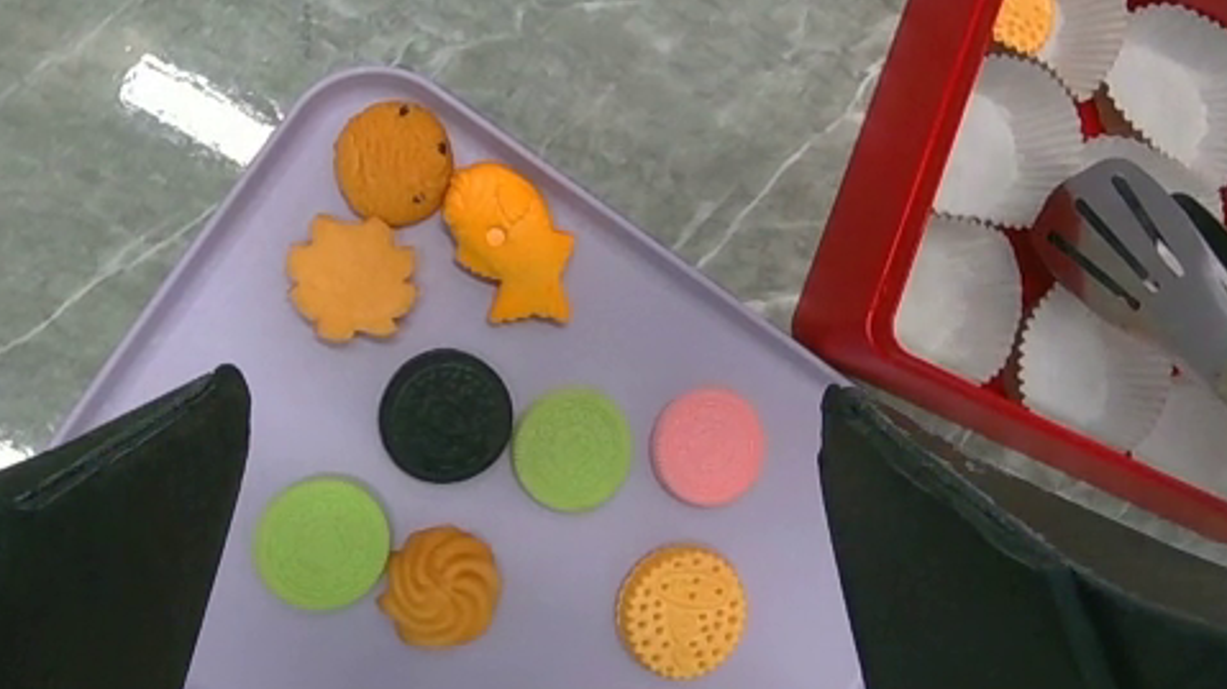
If the orange cookie at pixel [395, 162] were shoved sideways into the pink disc, which side of the orange cookie at pixel [395, 162] would take the hit, left or right, as the camera sees it?
a: left b: right
b
If the pink disc slides right in the image, does the sideways gap between it and the orange cookie at pixel [395, 162] get smaller?
a: yes b: no
b
